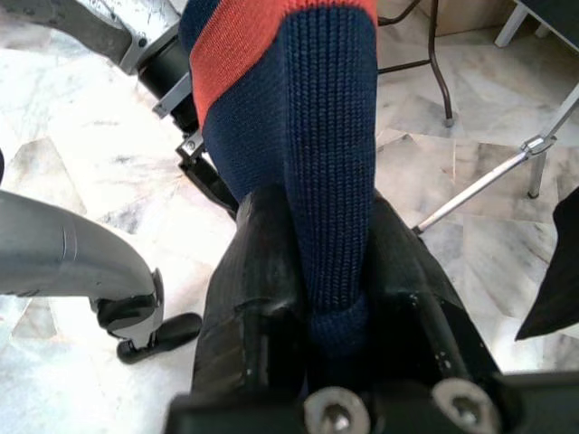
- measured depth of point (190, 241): 38.3 inches
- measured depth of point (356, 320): 2.4 inches
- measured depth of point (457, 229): 41.8 inches
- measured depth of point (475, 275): 39.0 inches
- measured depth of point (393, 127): 49.4 inches
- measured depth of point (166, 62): 10.4 inches
